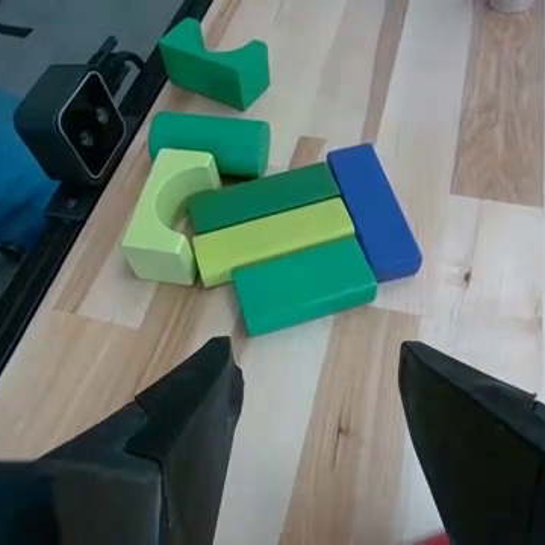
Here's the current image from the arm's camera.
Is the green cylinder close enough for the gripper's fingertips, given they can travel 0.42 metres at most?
Yes.
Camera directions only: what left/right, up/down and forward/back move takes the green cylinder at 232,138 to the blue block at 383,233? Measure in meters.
Right 0.072 metres, down 0.051 metres and back 0.023 metres.
